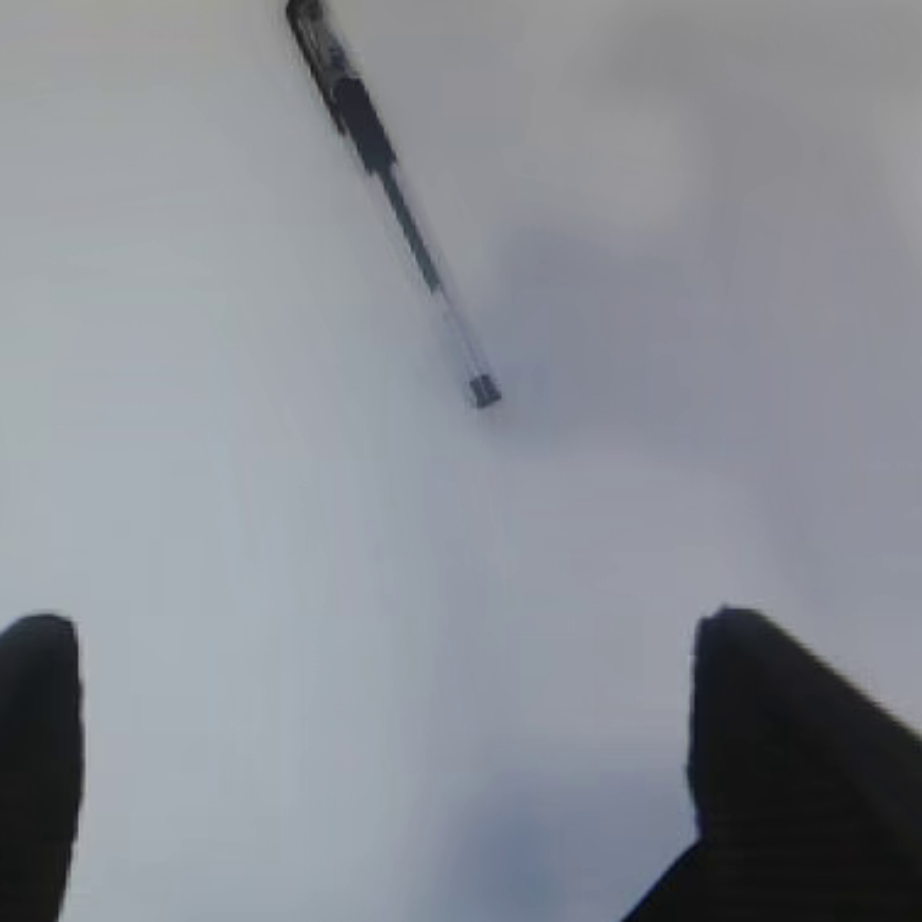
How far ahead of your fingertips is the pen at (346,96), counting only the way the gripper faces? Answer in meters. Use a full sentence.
The fingertips would draw level with the pen at (346,96) after a forward move of 0.289 meters.

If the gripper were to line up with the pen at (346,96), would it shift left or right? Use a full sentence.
The pen at (346,96) lies to the gripper's left.

